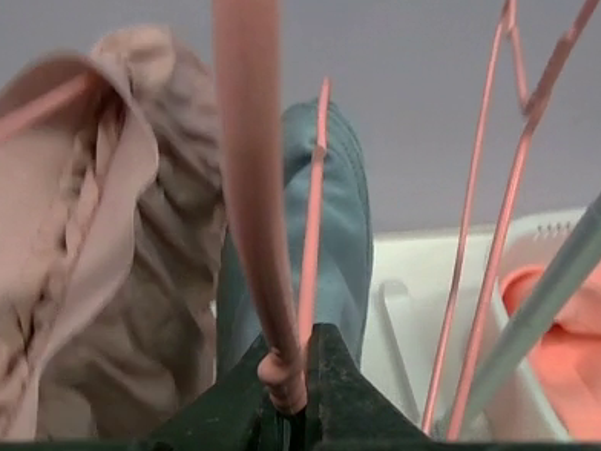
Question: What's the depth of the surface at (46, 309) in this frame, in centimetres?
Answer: About 24.1 cm.

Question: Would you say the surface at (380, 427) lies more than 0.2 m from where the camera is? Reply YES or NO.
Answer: NO.

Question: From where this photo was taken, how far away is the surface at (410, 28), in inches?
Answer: About 20.8 in.

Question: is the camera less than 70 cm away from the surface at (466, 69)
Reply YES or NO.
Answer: YES.

